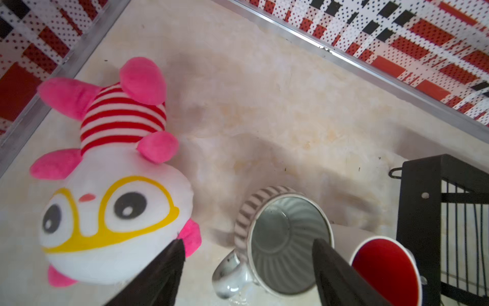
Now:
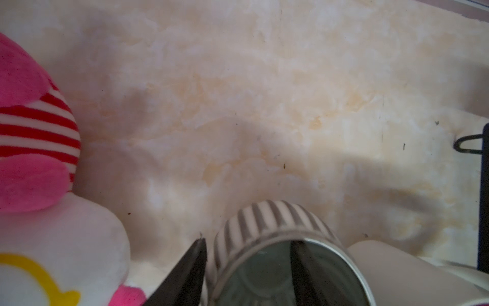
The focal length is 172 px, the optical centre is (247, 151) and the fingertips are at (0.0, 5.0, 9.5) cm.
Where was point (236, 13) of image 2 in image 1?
[265, 70]
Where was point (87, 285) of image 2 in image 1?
[182, 208]
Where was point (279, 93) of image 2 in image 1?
[286, 123]
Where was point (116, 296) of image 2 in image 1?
[188, 223]
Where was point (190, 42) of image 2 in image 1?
[234, 83]
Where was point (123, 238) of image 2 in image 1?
[192, 191]
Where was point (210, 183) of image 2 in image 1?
[237, 172]
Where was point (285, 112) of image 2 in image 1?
[289, 136]
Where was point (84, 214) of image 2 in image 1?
[176, 173]
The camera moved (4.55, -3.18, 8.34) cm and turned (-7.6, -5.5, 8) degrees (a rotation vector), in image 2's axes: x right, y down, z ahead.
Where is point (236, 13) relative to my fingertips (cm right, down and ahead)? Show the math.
Same point in image 1: (265, 70)
Lens distortion: small
Without the rotation = (265, 70) rotated by (7.6, 5.5, -8) degrees = (270, 36)
Parallax in x = 270 - 236 = 34 px
Pixels from centre = 270 - 247 = 23 px
Depth = (focal length * move right - pixels from centre * move ahead) / parallax = (172 * 4.55 - 23 * 8.34) / 34 = (782.6 - 191.82) / 34 = 590.78 / 34 = 17.4 cm
Right of the camera: about -1.1 cm
Down from the camera: about -13.1 cm
Offset = (right, down, depth) - fingertips = (-1.1, -13.1, 17.4) - (0.0, 5.0, 9.5) = (-1.1, -18.1, 7.9) cm
Between the fingers? no
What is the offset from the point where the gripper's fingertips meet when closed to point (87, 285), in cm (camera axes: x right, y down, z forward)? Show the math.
Same point in image 1: (182, 208)
Lens distortion: small
Without the rotation = (182, 208) rotated by (7.6, 5.5, -8) degrees = (209, 189)
Parallax in x = 209 - 87 = 122 px
Pixels from centre = 209 - 247 = -38 px
Depth = (focal length * move right - pixels from centre * move ahead) / parallax = (172 * 4.55 - (-38) * 8.34) / 122 = (782.6 - (-316.92)) / 122 = 1099.52 / 122 = 9.0 cm
Right of the camera: about -8.4 cm
Down from the camera: about 6.6 cm
Offset = (right, down, depth) - fingertips = (-8.4, 6.6, 9.0) - (0.0, 5.0, 9.5) = (-8.4, 1.6, -0.5) cm
Between the fingers? no
